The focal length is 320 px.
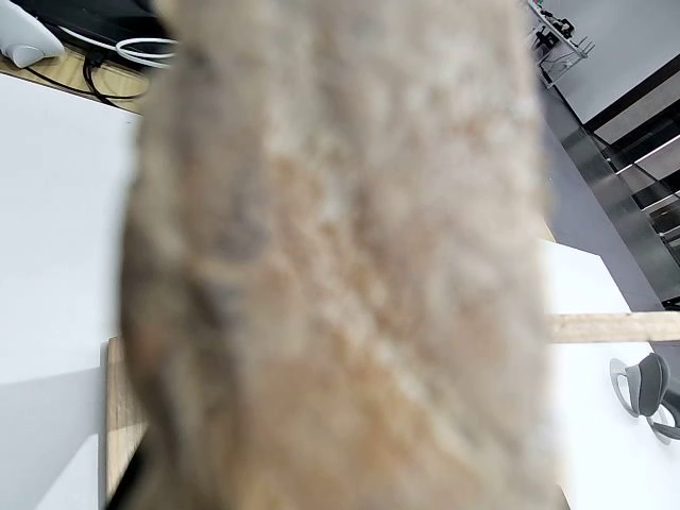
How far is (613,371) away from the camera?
0.58 m

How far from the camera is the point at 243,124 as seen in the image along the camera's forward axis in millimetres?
63

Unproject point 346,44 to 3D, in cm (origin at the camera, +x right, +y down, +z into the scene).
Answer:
(0.2, -4.3, 6.3)

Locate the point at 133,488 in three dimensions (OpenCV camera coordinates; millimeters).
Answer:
(-34, 38, 54)

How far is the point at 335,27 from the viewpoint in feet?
0.21

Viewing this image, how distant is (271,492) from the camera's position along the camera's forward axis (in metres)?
0.05

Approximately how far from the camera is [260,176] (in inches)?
2.43

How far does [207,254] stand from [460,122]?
0.197 feet

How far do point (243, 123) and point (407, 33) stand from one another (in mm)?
38

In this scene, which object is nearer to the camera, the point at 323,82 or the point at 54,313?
the point at 323,82

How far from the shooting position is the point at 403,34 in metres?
0.07

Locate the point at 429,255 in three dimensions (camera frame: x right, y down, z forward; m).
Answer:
(0.018, -0.002, 0.064)

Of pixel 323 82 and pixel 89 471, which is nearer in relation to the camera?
pixel 323 82

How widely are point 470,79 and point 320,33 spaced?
34mm

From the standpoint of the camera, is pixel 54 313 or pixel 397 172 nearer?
pixel 397 172

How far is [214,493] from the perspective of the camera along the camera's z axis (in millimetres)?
54

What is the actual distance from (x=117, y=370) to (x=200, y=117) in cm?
23.4

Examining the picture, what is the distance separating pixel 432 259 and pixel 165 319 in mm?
53

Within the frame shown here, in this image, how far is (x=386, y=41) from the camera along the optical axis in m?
0.07

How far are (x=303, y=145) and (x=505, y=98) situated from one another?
5.2 centimetres

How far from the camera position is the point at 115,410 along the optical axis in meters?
0.21
